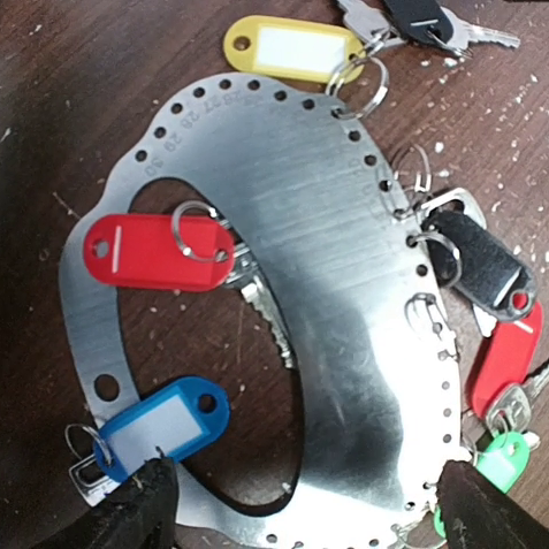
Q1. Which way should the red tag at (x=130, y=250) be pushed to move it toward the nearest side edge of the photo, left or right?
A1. Left

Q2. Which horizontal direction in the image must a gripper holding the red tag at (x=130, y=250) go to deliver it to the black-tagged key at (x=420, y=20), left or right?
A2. Right

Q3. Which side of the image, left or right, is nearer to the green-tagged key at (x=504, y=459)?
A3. Right

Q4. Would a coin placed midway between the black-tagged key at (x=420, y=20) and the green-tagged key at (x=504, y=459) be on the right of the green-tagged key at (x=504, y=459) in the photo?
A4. No

